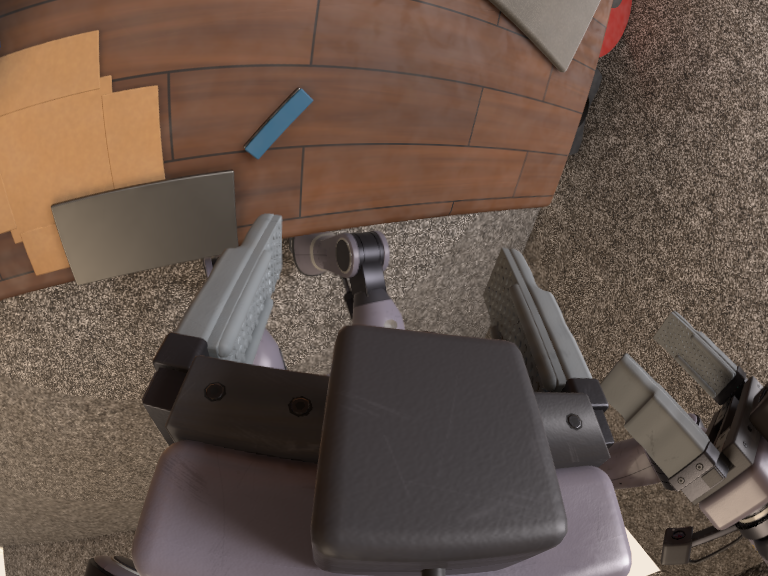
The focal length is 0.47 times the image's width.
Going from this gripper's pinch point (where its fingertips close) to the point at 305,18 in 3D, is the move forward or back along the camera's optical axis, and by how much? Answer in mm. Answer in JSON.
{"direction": "forward", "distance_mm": 89}

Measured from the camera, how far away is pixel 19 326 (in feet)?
2.637

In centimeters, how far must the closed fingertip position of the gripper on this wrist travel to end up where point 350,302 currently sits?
80.3

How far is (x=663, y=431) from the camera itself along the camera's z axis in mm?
142

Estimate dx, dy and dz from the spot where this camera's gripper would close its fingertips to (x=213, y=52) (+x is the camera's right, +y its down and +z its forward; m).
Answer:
(-0.142, -0.179, 0.072)

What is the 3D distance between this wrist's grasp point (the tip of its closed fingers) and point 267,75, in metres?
0.227

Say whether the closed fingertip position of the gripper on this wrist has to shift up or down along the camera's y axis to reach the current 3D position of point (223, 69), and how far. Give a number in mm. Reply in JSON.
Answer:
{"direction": "up", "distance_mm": 168}

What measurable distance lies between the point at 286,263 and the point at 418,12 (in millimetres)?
1093

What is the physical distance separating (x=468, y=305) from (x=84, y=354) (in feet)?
6.485

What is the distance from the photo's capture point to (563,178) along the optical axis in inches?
67.12

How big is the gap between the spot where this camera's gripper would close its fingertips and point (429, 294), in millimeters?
1710

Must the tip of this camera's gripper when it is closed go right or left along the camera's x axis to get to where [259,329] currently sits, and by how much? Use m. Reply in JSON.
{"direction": "left", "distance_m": 0.047}

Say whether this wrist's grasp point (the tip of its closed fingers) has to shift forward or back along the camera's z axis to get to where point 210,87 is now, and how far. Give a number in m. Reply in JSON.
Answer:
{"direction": "forward", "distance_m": 0.090}

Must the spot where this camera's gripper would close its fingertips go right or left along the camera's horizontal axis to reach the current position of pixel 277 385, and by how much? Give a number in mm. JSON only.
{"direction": "left", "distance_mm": 24}

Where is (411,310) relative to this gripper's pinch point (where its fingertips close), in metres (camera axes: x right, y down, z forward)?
(0.139, 0.130, 1.702)

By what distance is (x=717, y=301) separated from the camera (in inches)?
42.90

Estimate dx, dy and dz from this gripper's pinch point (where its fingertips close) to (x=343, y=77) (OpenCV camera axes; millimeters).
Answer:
(-41, -185, 143)

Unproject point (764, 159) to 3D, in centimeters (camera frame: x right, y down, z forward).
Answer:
(147.6, -49.8, 77.6)

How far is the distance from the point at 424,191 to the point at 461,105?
11.7cm

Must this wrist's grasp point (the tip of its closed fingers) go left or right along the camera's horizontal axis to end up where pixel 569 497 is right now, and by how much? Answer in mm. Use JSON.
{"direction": "right", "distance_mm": 34}
